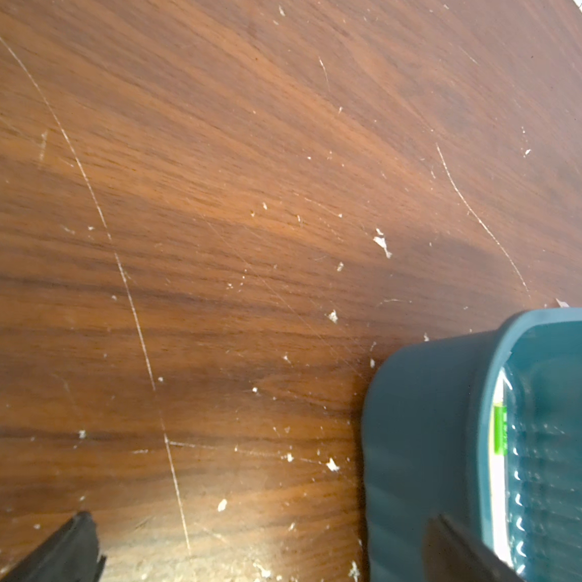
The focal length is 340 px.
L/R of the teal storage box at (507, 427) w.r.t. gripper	Right
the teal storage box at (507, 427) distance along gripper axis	0.11 m
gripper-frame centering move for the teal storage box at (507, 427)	Right 0.16 m, then down 0.07 m
